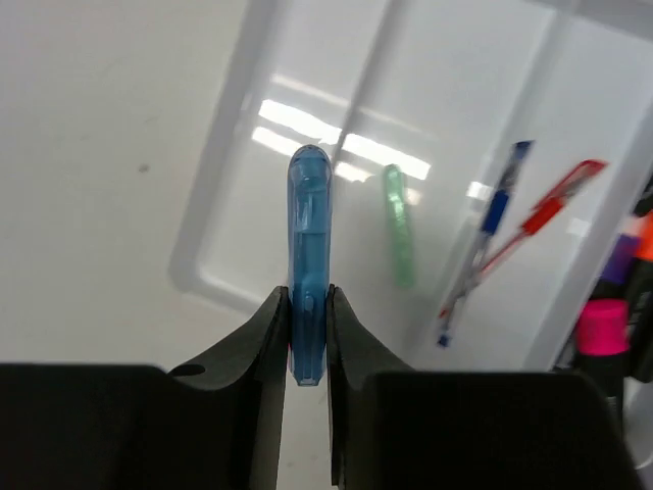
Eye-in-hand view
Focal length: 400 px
Prompt: How far away from the viewer does the blue pen at column 309, row 168 sit in centimeters?
Response: Approximately 12.4 centimetres.

Prompt: What's the physical length of the blue pen at column 309, row 168 in centimeters?
Response: Approximately 7.8 centimetres.

Prompt: What does the blue pen at column 309, row 168 measure across in centimeters?
Response: Approximately 1.3 centimetres.

